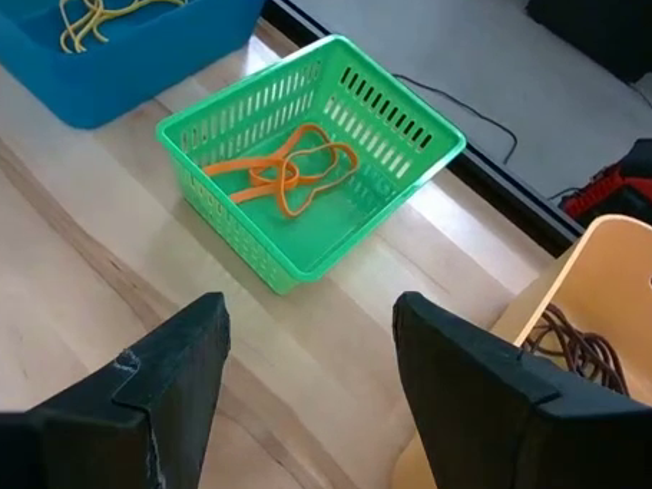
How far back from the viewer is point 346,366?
0.258m

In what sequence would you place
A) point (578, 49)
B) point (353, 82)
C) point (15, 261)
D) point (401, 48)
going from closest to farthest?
point (15, 261) < point (353, 82) < point (401, 48) < point (578, 49)

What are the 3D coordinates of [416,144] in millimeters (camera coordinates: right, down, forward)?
(57, -65, 309)

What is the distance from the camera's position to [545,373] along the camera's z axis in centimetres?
7.3

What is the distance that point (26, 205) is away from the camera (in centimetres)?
24.2

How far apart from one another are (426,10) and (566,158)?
86.7 centimetres

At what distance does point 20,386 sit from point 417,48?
1969mm

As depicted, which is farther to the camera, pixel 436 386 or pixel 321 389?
pixel 321 389

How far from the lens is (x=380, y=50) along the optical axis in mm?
1825

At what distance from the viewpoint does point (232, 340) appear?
0.803ft

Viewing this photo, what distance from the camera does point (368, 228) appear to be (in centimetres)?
23.5

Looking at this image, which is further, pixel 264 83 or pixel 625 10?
pixel 625 10

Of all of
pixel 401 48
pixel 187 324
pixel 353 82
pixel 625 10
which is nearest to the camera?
pixel 187 324

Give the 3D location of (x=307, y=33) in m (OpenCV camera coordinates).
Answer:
(-0.015, -0.166, 0.364)

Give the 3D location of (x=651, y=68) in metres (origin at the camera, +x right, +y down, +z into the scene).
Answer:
(1.377, -0.752, 2.120)

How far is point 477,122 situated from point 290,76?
1626 millimetres

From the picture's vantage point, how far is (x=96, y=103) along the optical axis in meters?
0.262

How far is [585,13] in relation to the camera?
7.007 ft

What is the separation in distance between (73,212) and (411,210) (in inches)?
8.49

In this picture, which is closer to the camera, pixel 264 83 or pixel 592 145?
pixel 264 83

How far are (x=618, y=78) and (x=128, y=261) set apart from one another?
100.04 inches

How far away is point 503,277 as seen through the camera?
324 mm

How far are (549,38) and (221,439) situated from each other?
2.504 m
